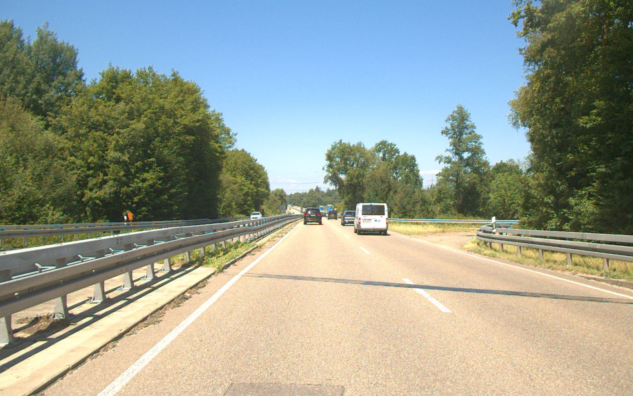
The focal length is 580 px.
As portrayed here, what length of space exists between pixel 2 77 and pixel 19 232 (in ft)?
108

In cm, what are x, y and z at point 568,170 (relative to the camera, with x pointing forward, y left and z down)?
(2059, -907, -95)

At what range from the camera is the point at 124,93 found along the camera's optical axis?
196 feet

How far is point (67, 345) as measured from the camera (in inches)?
244

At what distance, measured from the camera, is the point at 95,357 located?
575 centimetres

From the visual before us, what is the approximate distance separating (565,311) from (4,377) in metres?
7.36

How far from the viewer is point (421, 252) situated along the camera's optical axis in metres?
21.7

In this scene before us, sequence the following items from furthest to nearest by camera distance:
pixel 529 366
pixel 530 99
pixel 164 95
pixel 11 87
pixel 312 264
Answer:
1. pixel 164 95
2. pixel 11 87
3. pixel 530 99
4. pixel 312 264
5. pixel 529 366

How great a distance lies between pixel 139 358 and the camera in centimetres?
587

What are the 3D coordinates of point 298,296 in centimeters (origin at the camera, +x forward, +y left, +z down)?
(996, 30, 162)

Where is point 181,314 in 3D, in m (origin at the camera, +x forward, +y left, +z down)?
(8.31, 1.93, 1.59)

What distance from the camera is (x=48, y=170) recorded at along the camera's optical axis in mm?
40057

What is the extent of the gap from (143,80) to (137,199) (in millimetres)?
13256

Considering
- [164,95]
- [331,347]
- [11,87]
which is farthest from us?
[164,95]

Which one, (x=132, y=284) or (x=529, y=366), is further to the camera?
(x=132, y=284)

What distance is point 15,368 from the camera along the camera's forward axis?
5.29m

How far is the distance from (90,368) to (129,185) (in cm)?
5414

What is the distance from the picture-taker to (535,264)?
637 inches

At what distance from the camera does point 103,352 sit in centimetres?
600

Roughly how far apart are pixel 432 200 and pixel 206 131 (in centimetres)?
2989

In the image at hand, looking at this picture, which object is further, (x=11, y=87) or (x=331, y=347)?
(x=11, y=87)

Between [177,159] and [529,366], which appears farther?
[177,159]

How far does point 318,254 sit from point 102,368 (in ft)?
47.5
